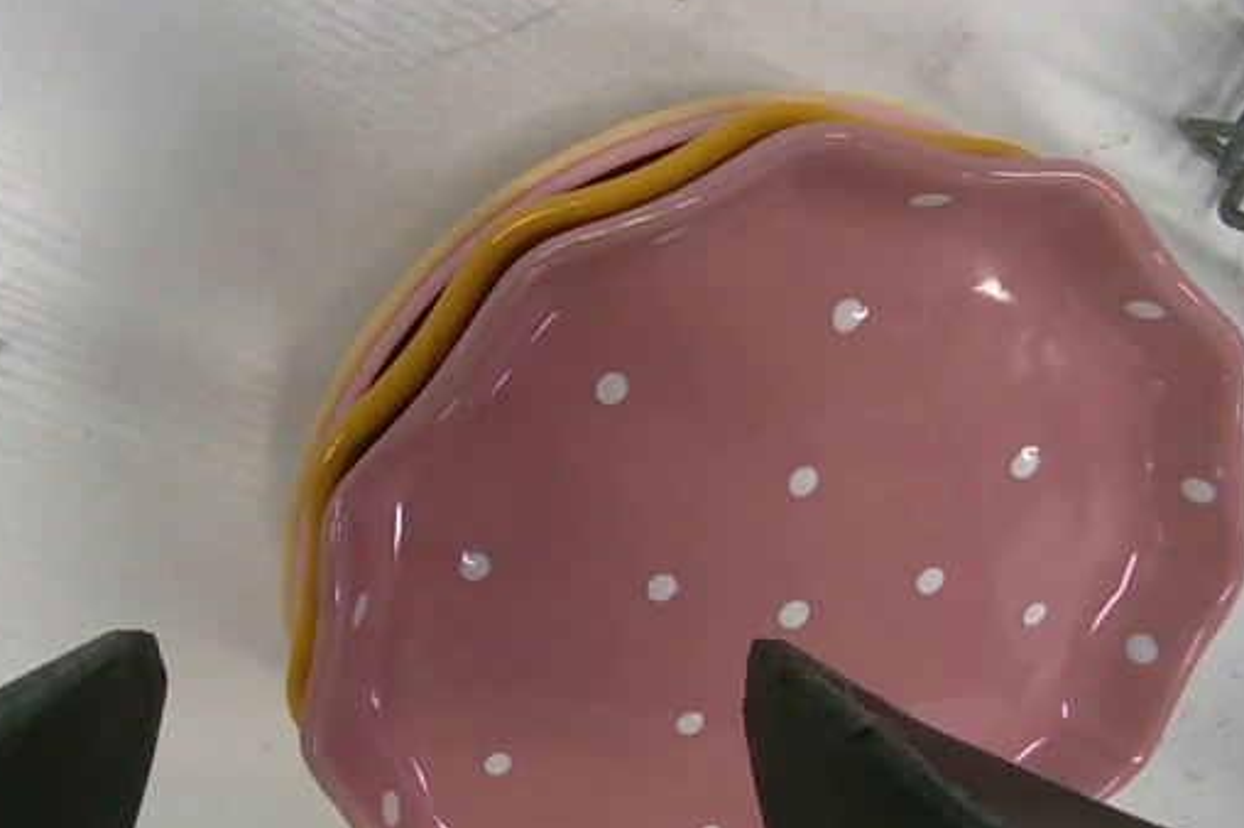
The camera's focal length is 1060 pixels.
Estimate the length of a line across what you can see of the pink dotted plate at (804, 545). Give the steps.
True span ≈ 18.2 cm
Edges: (319, 785), (1176, 266)
Span in pixels = sqrt((1176 - 319)^2 + (785 - 266)^2) = 1002 px
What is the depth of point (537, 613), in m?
0.212
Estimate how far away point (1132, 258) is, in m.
0.186
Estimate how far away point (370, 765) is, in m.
0.212
